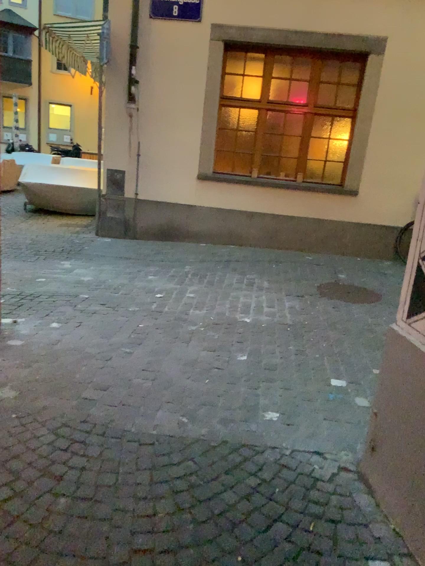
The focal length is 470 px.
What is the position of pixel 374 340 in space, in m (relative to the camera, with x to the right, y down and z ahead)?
(1.34, 0.53, 3.89)

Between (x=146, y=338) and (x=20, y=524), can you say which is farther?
(x=146, y=338)

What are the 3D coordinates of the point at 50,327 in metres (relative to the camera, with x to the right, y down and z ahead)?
(-1.24, 0.39, 3.62)

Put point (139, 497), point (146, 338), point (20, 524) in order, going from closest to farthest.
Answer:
point (20, 524) → point (139, 497) → point (146, 338)

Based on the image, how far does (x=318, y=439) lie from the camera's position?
7.82ft

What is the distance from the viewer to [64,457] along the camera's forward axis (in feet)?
6.81

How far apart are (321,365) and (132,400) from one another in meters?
1.39

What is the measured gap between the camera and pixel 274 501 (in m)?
1.93

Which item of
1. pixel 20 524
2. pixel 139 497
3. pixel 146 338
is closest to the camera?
pixel 20 524

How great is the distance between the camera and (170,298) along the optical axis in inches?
184

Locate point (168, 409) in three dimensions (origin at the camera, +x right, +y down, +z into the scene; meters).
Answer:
(-0.24, 0.73, 2.59)

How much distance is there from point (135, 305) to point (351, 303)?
88.0 inches

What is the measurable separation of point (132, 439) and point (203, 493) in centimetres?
49

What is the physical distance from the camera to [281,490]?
1995 mm

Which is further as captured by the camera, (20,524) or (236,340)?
(236,340)

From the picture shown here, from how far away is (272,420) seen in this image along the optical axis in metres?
2.55

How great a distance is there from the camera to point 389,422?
1905 millimetres

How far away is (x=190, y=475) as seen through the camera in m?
2.06

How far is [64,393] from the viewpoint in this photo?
2621mm

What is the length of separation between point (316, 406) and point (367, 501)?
2.56 ft

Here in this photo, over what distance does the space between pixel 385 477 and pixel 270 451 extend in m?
0.57

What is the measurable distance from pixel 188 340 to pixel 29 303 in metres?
1.57
